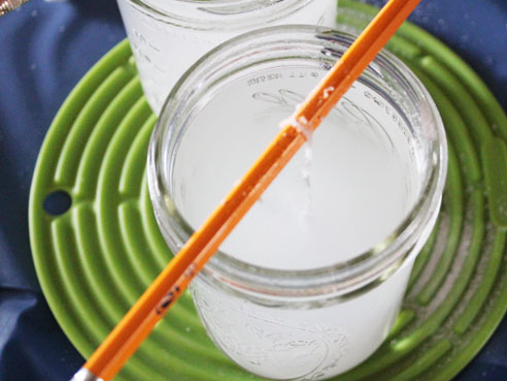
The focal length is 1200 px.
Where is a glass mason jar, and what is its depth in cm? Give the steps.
Pixel: (348, 187)
Opposite edges: (283, 29), (317, 379)
Apparent size = sqrt((317 - 283)**2 + (379 - 29)**2) = 352 px
True size ~ 11.0 cm
Depth = focal length * true size / apparent size = 1200 * 11.0 / 352 = 37.5 cm
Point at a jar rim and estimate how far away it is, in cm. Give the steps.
Pixel: (296, 277)
Opposite edges: (172, 91), (409, 258)
Apparent size = sqrt((409 - 172)**2 + (258 - 91)**2) = 290 px
True size ~ 8.0 cm
Depth = focal length * true size / apparent size = 1200 * 8.0 / 290 = 33.1 cm
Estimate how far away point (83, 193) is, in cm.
44.6
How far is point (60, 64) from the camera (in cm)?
47.2
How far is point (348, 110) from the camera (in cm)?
39.3
